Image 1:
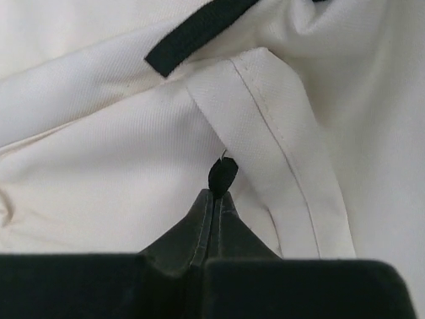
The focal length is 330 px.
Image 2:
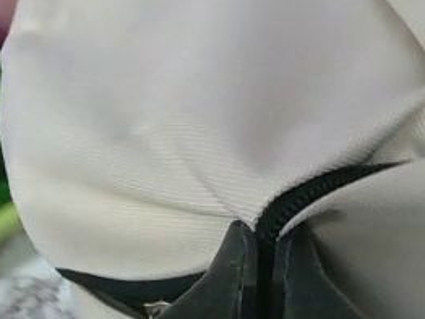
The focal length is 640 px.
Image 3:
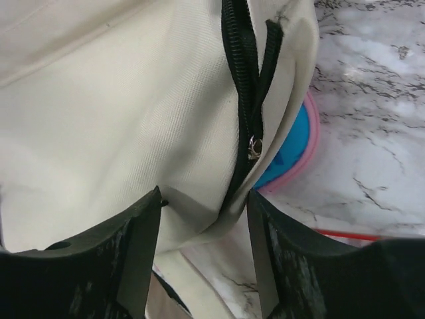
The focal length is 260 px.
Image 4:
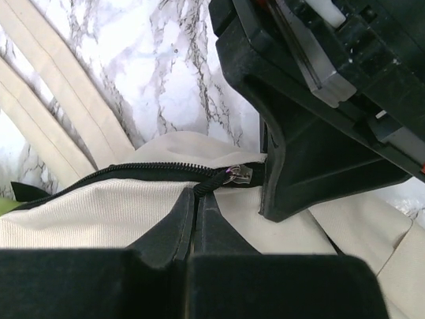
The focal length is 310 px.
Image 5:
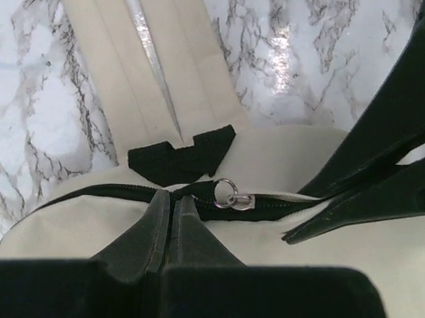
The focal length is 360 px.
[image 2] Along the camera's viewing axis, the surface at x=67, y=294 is 431 mm out.
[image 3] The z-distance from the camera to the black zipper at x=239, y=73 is 120 mm.
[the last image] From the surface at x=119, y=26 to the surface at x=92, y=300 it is 279 mm.
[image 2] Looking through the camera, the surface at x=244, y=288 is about 102 mm away.
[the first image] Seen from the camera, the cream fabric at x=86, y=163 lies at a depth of 179 mm.
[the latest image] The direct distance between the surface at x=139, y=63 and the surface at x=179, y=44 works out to 36 mm.
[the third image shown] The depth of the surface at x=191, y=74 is 133 mm.
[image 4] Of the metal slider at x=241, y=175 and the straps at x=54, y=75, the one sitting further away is the straps.
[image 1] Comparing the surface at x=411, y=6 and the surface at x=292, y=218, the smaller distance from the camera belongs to the surface at x=411, y=6.
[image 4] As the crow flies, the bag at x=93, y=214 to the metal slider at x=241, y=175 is 80 mm.
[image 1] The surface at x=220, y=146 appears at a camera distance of 156 mm.
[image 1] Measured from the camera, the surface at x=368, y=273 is 31 mm away.
